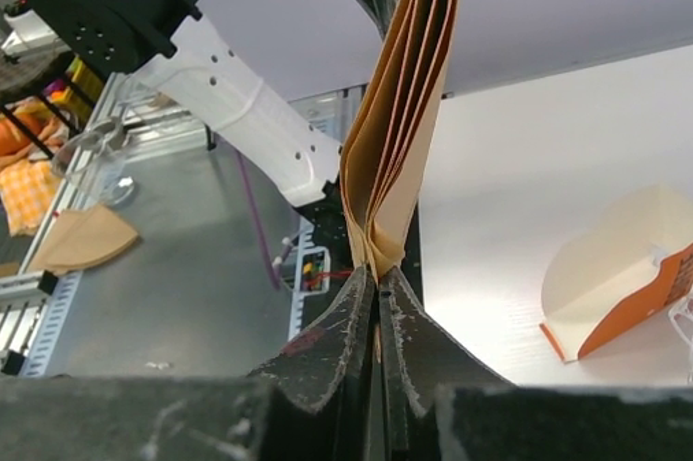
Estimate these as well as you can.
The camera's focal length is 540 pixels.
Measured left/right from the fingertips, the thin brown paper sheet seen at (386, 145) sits 3 mm right.
